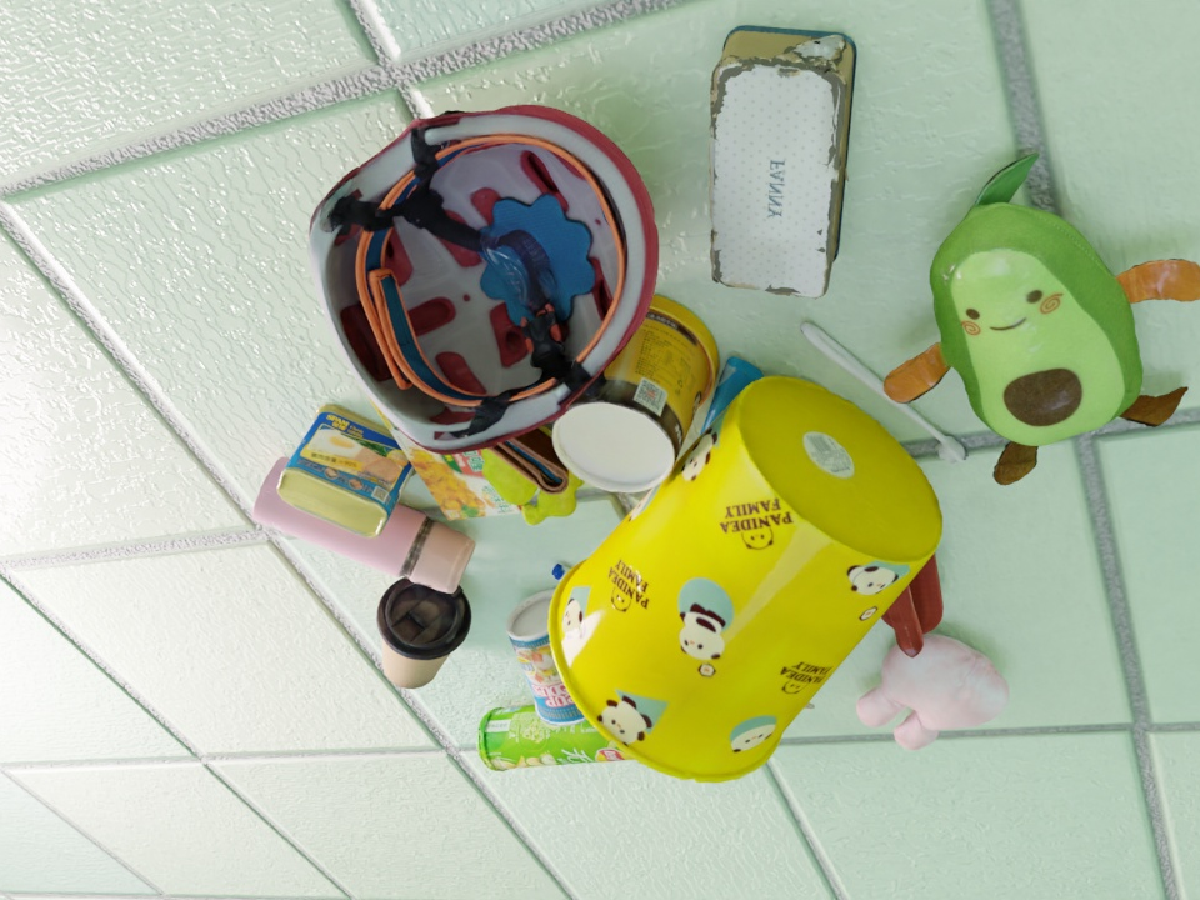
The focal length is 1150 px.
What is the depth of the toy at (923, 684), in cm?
110.4
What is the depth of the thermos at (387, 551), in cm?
109.1
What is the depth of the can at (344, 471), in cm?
101.6
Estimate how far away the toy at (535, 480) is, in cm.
99.5
